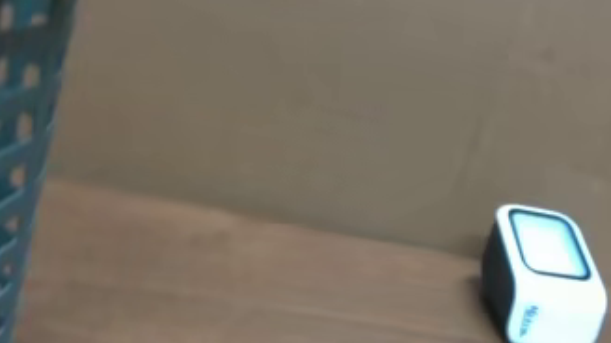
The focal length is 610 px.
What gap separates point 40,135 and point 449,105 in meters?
0.44

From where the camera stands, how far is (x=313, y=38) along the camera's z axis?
603 mm

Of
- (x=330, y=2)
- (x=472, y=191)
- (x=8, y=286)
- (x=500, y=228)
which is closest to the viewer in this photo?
(x=8, y=286)

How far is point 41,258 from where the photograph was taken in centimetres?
51.2

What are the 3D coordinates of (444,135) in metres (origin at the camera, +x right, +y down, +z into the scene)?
(0.146, -0.038, 0.623)

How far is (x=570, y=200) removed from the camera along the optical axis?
2.092ft

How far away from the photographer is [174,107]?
638 mm

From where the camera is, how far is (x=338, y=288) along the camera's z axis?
0.55 meters

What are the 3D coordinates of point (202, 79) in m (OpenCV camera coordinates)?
(-0.100, -0.091, 0.627)

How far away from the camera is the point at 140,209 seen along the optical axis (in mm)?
622

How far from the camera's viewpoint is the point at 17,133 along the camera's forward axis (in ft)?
0.81

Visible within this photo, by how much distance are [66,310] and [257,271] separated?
162mm

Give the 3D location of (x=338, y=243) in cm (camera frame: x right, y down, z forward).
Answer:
(3.6, 7.5, 63.5)

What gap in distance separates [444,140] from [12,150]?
46.1cm

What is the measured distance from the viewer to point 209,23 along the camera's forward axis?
2.000ft

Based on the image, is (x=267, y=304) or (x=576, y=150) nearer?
(x=267, y=304)

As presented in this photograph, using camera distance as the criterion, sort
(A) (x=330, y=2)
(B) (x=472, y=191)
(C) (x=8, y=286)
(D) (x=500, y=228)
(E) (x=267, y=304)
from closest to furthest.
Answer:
(C) (x=8, y=286) < (E) (x=267, y=304) < (D) (x=500, y=228) < (A) (x=330, y=2) < (B) (x=472, y=191)

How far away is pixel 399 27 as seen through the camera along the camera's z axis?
0.59m

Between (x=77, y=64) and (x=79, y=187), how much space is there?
122 mm

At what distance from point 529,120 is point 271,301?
32.4 centimetres

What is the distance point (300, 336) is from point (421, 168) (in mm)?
248

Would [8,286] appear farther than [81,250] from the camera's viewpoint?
No

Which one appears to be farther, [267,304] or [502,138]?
[502,138]
